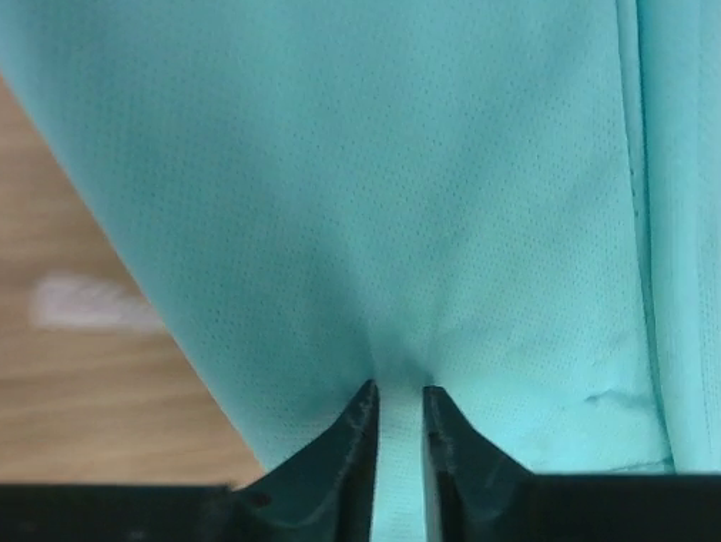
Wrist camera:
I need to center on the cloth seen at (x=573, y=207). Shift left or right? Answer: For the cloth seen at (x=573, y=207), it's right.
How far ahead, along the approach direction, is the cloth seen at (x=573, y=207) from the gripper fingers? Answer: That'd be 0.027 metres.
